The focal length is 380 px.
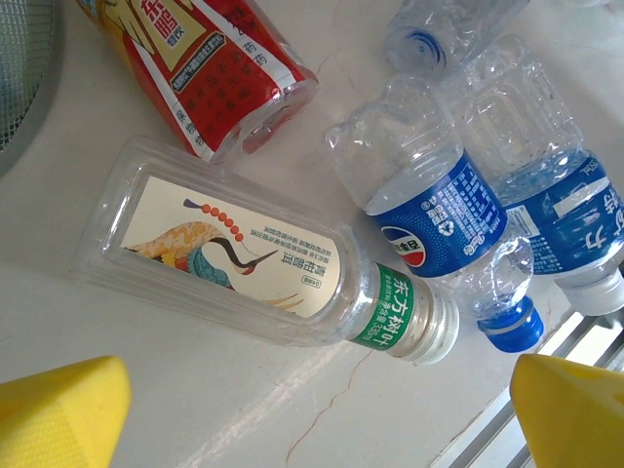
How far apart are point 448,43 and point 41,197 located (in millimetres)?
205

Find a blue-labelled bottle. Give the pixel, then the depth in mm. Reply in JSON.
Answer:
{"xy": [439, 219], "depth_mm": 171}

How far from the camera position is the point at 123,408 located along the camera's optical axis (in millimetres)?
93

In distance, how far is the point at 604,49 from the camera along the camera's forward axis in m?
0.289

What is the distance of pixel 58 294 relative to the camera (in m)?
0.171

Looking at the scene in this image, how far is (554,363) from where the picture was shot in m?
0.083

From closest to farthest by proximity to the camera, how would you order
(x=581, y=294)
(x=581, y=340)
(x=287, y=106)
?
(x=287, y=106) < (x=581, y=294) < (x=581, y=340)

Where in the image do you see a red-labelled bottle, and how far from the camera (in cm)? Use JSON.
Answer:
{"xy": [195, 68], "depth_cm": 14.1}

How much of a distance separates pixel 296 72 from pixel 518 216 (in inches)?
5.26

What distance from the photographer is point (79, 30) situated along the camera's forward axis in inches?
7.11

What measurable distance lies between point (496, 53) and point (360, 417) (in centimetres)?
20.0

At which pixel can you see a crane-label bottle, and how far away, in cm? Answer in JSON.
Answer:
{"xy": [234, 253], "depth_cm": 13.6}

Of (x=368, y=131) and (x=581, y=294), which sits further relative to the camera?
(x=581, y=294)

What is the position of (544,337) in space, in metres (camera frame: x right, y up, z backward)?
(0.154, -0.069, -0.252)

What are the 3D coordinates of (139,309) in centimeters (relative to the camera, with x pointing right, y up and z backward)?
(-8.2, -3.6, -18.1)

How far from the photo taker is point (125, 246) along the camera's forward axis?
0.123 metres

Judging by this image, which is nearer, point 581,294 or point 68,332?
point 68,332

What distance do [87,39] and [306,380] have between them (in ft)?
0.660

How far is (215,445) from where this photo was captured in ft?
0.611

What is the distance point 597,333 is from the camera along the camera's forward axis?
0.268 m
